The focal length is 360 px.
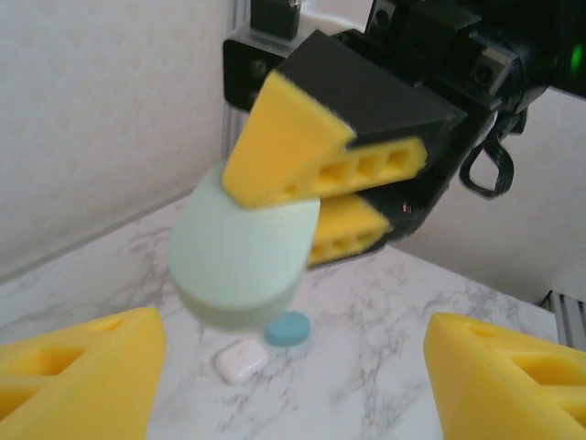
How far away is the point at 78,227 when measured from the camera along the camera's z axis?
0.602 m

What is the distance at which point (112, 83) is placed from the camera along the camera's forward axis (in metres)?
0.555

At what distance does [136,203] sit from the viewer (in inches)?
27.53

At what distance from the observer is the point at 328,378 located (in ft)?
1.421

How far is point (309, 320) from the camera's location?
47.6 centimetres

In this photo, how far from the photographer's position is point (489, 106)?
11.7 cm

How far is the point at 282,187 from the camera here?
10.2 centimetres

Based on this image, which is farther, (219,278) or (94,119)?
(94,119)

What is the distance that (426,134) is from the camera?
0.107 m

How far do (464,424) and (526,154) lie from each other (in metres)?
0.648

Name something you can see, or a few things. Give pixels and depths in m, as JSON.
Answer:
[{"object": "veined marble table", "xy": [385, 302], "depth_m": 0.564}]

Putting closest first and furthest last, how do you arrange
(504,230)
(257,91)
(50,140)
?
(257,91) < (50,140) < (504,230)

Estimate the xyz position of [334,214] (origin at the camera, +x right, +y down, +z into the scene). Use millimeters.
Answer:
(18, -2, 143)

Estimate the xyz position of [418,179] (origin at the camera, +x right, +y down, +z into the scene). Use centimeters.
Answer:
(5.4, -1.7, 15.1)

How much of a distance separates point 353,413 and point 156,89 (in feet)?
1.948

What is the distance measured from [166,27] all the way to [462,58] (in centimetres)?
61.2

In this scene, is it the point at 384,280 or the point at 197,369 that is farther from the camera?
the point at 384,280

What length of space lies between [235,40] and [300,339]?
377 mm
